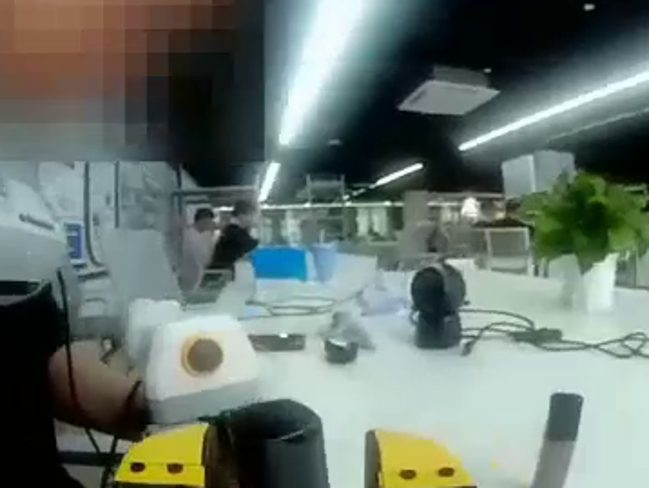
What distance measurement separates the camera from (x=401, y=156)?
18.481 feet

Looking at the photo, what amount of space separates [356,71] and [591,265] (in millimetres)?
3483

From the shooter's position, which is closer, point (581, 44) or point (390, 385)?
point (390, 385)

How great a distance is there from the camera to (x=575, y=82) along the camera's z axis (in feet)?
10.298

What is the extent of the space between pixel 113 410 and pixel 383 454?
1.080 ft

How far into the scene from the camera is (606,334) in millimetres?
532

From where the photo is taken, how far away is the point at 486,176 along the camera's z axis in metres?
4.955

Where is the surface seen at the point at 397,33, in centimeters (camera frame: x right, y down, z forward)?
(65.3, -181.8, 293.5)

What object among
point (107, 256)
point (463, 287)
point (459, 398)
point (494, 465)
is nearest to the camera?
point (494, 465)

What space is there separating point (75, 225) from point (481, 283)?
247.2 cm

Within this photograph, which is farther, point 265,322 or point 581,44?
point 581,44

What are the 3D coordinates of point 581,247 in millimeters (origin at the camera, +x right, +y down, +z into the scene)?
(544, 6, 684)

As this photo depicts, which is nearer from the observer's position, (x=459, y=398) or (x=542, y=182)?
(x=459, y=398)

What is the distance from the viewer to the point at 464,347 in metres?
0.550

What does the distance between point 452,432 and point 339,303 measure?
2.512 ft

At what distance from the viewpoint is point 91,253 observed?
2415mm

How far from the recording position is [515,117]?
13.282ft

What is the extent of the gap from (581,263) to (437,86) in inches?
129.79

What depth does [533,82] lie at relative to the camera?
11.074 feet

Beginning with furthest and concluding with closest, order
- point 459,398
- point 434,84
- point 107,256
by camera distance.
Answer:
1. point 434,84
2. point 107,256
3. point 459,398

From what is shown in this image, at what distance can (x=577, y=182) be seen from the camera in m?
0.708

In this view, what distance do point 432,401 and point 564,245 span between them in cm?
53.5

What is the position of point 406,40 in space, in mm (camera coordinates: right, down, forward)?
(749, -1800, 3023)
